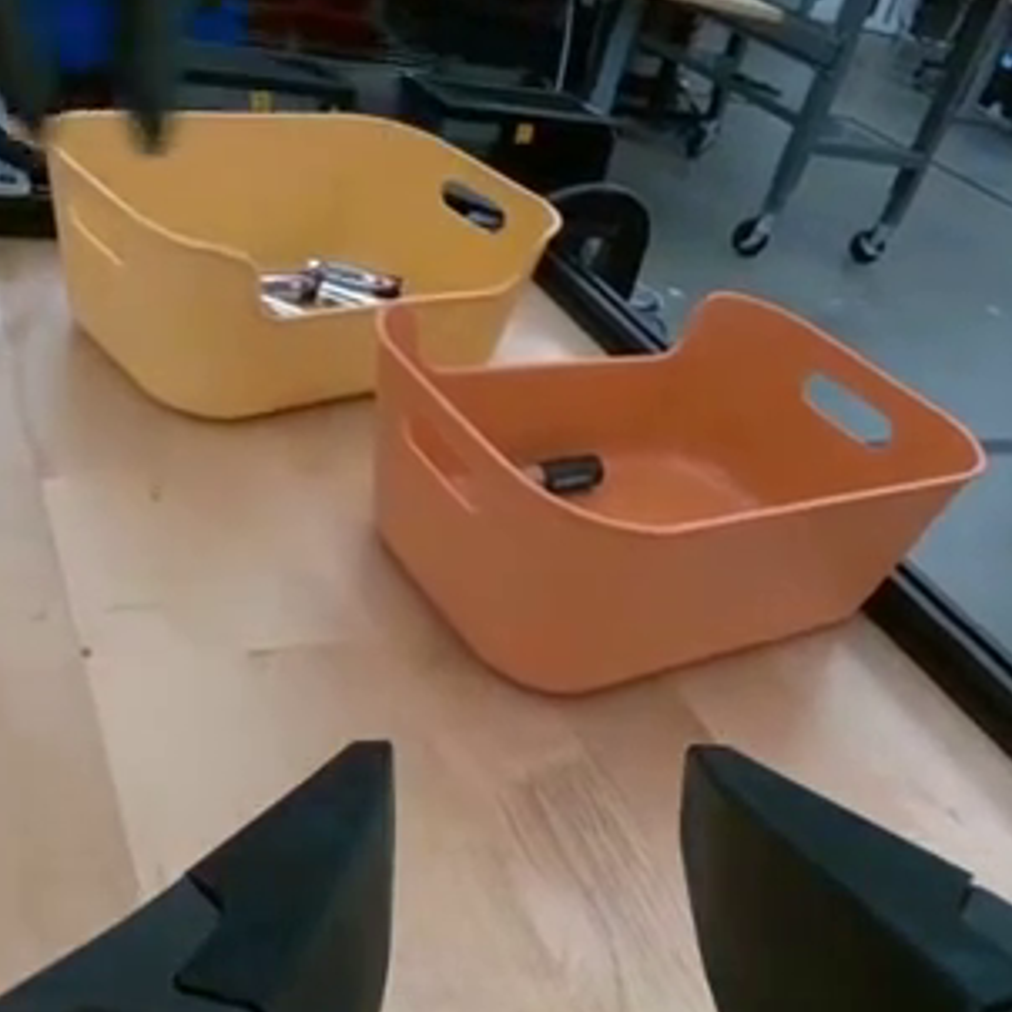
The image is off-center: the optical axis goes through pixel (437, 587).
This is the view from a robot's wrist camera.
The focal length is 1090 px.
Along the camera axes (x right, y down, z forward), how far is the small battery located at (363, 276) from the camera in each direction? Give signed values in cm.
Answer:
(-4.2, -16.3, 56.7)
